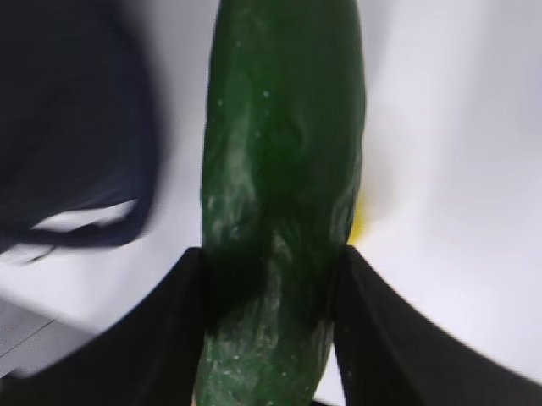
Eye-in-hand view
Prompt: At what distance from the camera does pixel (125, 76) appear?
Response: 12.7 inches

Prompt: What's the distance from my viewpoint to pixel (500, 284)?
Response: 10.2 inches

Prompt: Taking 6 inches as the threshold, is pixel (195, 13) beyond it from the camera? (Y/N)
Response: Y

